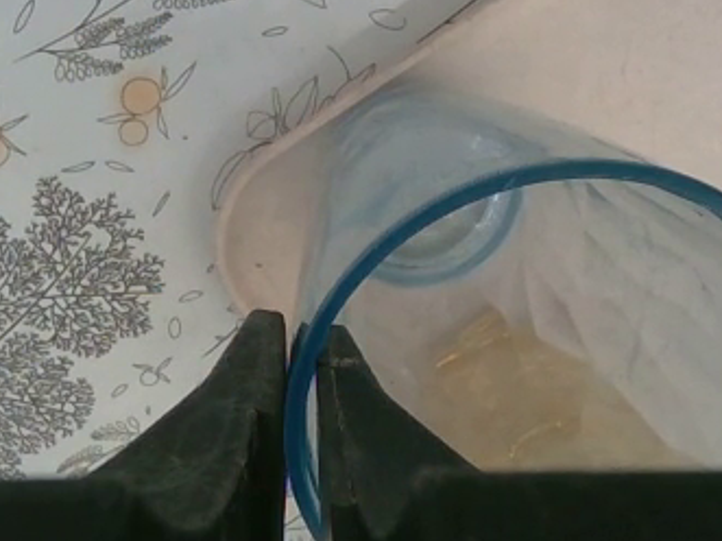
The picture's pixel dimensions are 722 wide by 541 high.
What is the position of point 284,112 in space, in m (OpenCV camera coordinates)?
(-0.023, -0.047, 0.251)

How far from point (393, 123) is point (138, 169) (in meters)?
0.077

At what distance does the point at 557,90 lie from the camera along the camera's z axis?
0.848 ft

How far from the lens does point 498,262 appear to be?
0.264m

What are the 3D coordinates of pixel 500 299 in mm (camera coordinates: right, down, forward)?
(42, 9, 268)

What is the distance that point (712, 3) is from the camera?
25.6cm

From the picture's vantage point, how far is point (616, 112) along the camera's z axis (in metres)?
0.265

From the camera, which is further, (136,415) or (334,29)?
(334,29)

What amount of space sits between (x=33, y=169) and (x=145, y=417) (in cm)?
17.3

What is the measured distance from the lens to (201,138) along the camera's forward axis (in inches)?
9.84

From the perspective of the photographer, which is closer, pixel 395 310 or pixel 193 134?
pixel 193 134

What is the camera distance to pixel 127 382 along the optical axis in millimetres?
278

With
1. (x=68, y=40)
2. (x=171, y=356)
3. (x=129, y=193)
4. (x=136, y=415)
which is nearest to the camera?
(x=136, y=415)

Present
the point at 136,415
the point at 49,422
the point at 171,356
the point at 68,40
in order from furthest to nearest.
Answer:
the point at 49,422
the point at 68,40
the point at 171,356
the point at 136,415

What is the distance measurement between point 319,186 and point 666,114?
109 mm

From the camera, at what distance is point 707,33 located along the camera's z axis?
10.22 inches

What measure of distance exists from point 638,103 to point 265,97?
11.3 centimetres

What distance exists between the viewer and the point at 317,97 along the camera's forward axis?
25.0 cm

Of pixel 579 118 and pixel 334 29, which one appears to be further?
pixel 579 118

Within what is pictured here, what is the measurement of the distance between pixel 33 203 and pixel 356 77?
0.104m

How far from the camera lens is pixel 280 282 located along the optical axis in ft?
0.881

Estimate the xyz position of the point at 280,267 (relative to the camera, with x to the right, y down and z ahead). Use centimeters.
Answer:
(-2.6, -0.1, 26.6)

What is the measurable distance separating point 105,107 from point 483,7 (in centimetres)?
11.2
